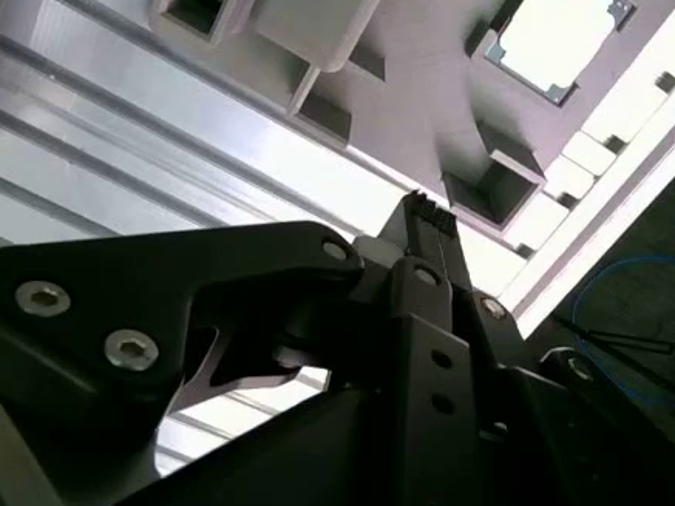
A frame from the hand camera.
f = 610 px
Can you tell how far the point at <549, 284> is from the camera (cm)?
37.3
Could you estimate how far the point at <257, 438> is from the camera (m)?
0.076
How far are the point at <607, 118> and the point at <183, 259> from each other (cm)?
29.0
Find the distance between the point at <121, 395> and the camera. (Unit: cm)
7.2
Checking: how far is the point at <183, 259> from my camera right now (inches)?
3.8
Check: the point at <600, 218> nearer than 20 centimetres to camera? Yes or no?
no
